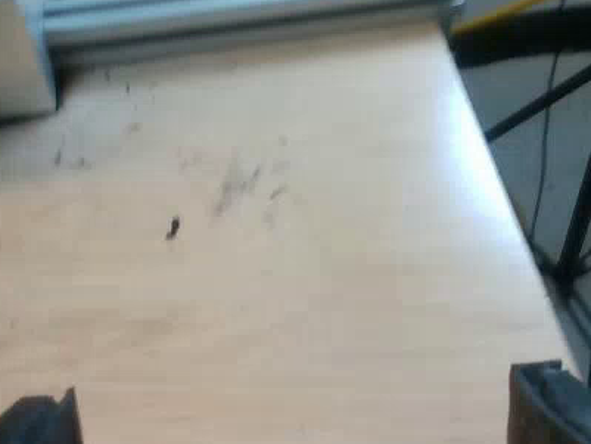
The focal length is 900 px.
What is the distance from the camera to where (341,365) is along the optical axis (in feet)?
1.26

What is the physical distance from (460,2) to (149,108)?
0.19 meters

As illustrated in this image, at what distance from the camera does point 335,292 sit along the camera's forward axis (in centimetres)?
41.0

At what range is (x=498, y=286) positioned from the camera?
40.7 centimetres

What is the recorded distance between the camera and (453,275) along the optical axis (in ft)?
1.35

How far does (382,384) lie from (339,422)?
2.5cm

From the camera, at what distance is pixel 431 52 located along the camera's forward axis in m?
0.52

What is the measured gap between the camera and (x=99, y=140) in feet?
1.59

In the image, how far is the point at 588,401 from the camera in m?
0.10

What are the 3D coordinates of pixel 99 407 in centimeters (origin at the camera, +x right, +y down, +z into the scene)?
(-8.3, 7.9, 37.7)

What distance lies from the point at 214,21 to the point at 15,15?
0.380 ft

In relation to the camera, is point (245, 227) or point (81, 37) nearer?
point (245, 227)

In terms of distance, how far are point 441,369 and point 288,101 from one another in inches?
7.32

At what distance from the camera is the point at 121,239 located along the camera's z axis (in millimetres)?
438

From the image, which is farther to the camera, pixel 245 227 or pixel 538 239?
pixel 538 239

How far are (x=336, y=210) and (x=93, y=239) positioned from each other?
4.73 inches

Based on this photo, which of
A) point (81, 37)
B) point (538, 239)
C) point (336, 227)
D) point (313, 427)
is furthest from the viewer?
point (538, 239)

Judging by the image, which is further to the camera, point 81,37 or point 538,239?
point 538,239

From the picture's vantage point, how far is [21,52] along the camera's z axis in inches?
18.55

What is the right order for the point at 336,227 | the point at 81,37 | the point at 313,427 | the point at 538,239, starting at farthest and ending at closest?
the point at 538,239 > the point at 81,37 > the point at 336,227 > the point at 313,427

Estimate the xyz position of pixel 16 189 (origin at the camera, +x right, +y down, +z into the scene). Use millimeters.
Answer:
(-144, -17, 465)

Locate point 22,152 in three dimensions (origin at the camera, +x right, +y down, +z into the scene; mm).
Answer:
(-146, -37, 482)

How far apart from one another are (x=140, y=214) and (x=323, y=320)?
0.11m
